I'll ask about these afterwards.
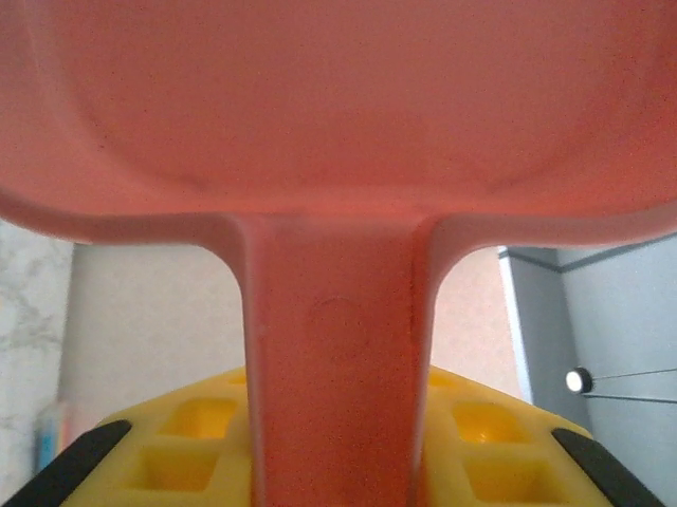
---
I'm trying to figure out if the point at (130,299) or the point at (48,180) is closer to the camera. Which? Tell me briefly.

That's the point at (48,180).

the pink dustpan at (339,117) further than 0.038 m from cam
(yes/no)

Yes

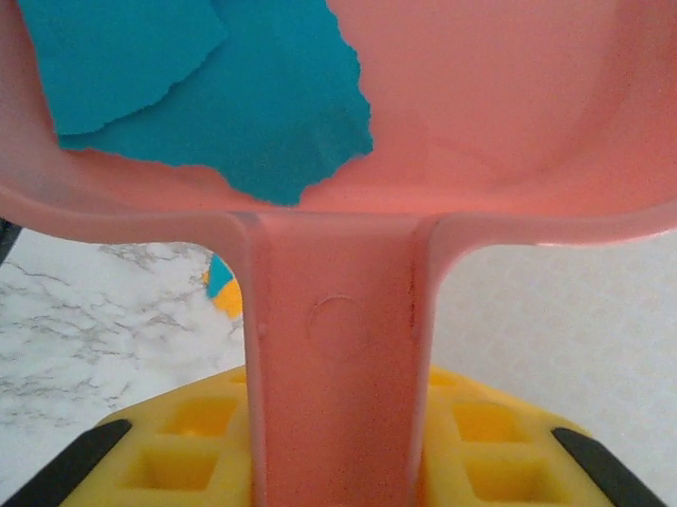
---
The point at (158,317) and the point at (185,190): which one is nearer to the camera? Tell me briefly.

The point at (185,190) is the nearer one.

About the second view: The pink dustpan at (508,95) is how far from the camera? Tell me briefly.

Roughly 0.083 m.

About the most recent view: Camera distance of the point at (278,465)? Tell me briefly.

Close to 0.058 m.

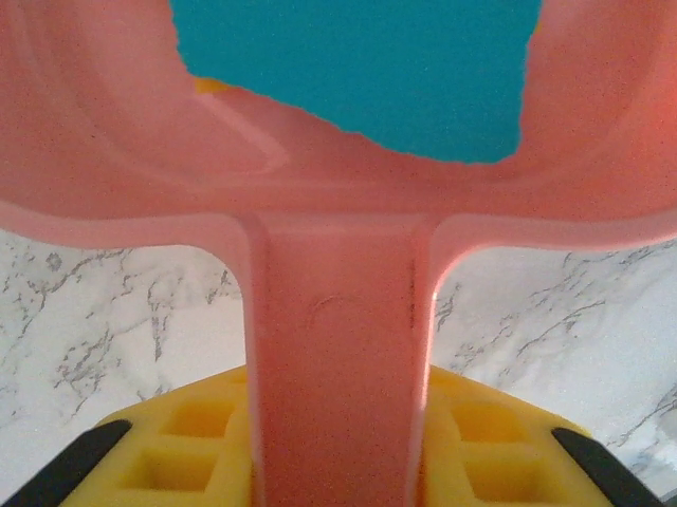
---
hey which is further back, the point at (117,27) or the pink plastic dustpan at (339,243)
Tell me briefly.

The farther one is the point at (117,27).

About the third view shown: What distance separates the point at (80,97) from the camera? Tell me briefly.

I'd estimate 0.084 m.

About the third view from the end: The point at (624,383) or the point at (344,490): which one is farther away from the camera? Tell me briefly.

I'd go with the point at (624,383).

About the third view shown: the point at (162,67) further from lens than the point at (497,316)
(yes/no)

No

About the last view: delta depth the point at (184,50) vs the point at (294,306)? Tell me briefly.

Just about 0.028 m.

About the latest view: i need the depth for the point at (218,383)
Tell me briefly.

Approximately 0.075 m.

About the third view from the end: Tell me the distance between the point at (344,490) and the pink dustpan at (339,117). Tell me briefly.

It comes to 0.069 m.

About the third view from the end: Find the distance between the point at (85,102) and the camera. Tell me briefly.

The point at (85,102) sits about 0.086 m away.

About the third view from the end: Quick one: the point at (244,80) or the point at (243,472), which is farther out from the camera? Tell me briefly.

I'd go with the point at (244,80).

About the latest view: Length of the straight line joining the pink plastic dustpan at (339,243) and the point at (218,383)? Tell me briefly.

I get 0.039 m.

